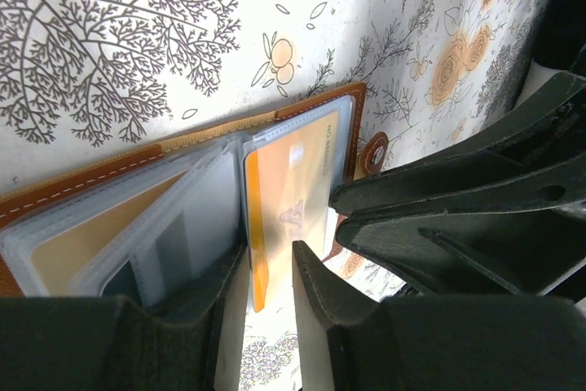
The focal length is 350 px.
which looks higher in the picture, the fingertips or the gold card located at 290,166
In the picture, the gold card located at 290,166 appears higher than the fingertips.
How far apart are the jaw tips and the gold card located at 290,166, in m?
Estimated at 0.034m.
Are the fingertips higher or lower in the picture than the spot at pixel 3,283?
In the picture, the fingertips appear higher than the spot at pixel 3,283.
